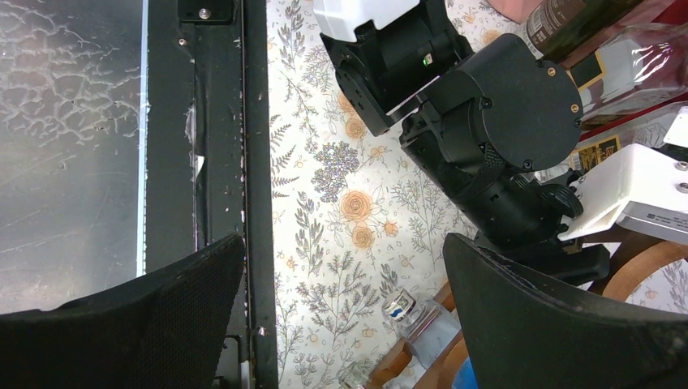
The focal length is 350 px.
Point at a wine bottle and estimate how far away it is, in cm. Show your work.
Location: (631, 74)
Edges: (620, 33), (647, 107)
Span in the image = sqrt((647 - 620)^2 + (107 - 33)^2) = 79 px
Real span: about 7.9 cm
Distance = focal length * real span / span in the image = 350 * 7.9 / 79 = 35.0 cm
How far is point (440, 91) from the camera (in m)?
0.202
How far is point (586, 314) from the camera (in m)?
0.065
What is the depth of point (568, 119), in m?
0.181
